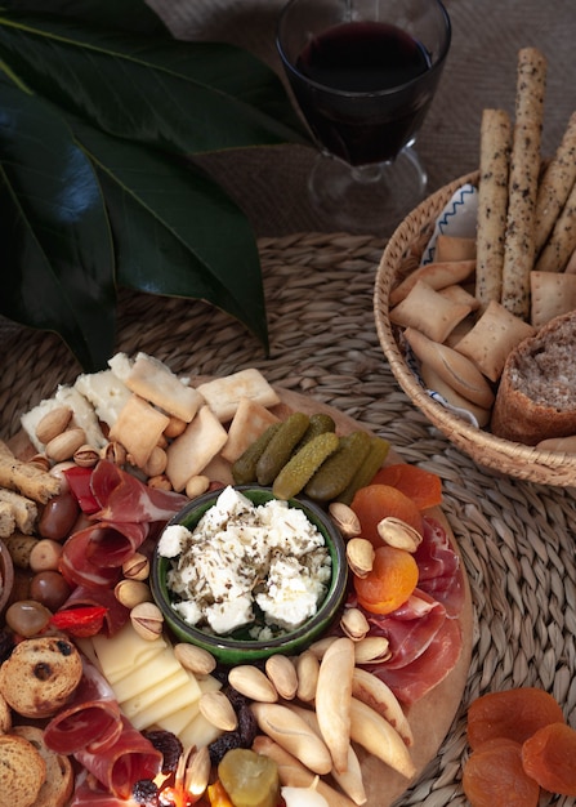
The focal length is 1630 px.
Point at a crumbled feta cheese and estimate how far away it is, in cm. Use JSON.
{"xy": [248, 566], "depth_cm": 75.9}
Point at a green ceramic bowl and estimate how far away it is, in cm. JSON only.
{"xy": [245, 643], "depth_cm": 73.8}
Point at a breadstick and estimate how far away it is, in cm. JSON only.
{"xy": [525, 182], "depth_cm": 85.1}
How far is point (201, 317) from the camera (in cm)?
95.1
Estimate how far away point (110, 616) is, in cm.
76.1
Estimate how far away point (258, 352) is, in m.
0.94
